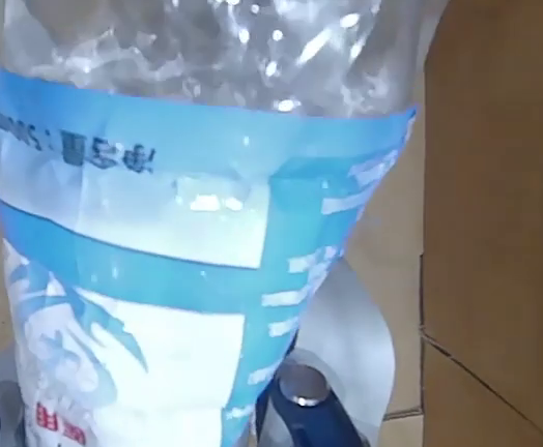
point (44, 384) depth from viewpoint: 6.3 cm
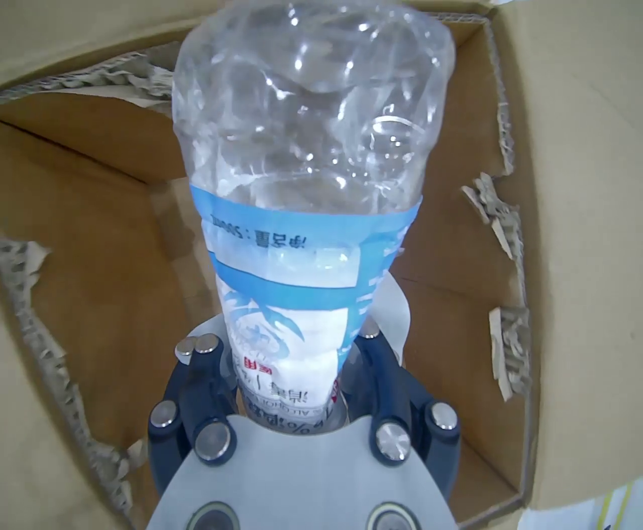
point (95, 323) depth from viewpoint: 12.9 cm
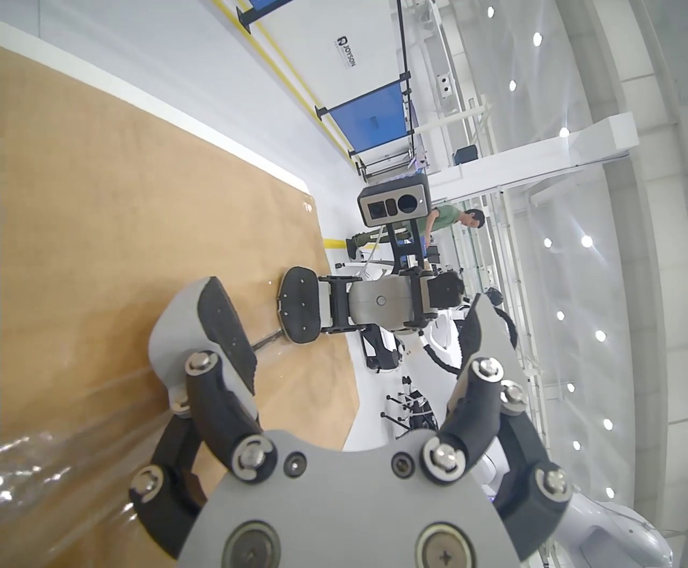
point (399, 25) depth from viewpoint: 205.1 cm
